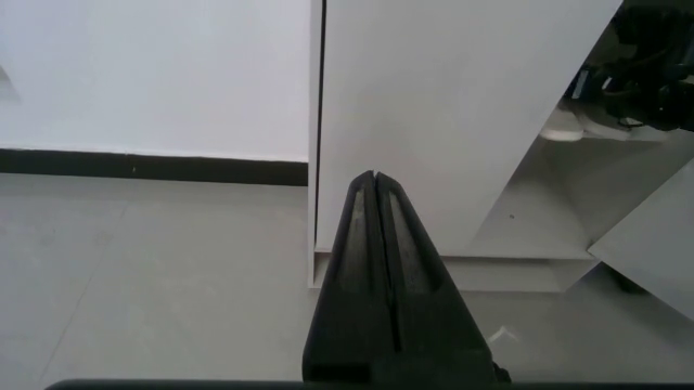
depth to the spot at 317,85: 28.8 cm
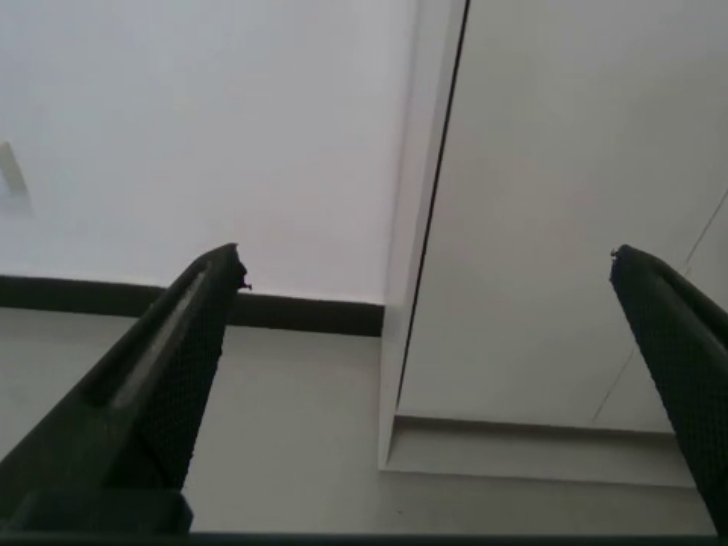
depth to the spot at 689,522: 56.7 cm
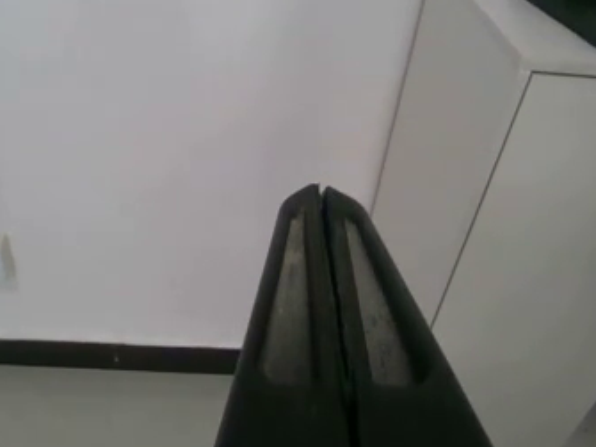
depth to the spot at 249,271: 77.8 cm
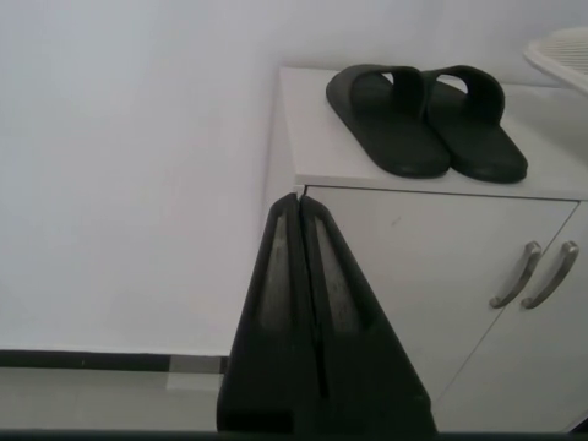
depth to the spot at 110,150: 51.9 cm
